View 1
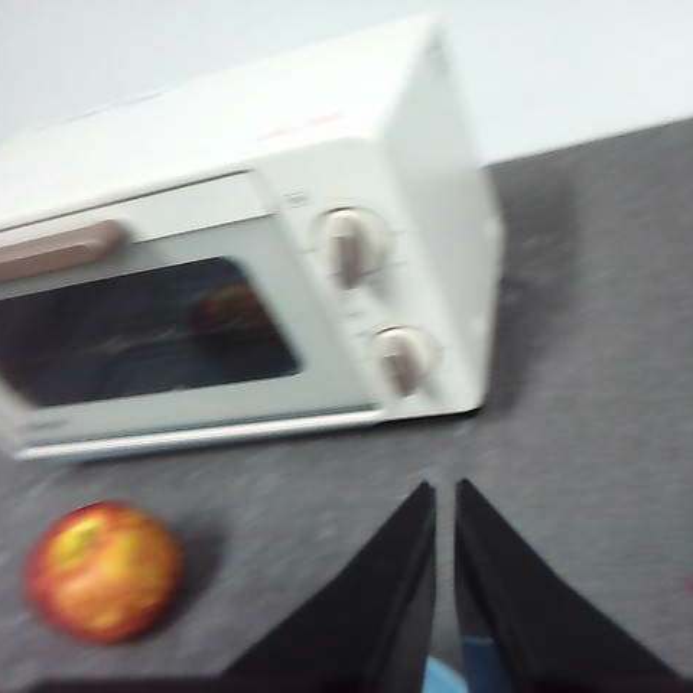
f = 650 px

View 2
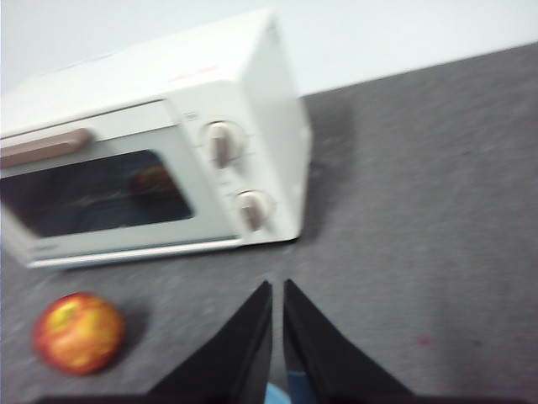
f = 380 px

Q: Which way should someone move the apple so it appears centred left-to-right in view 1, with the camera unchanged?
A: right
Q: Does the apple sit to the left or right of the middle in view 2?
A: left
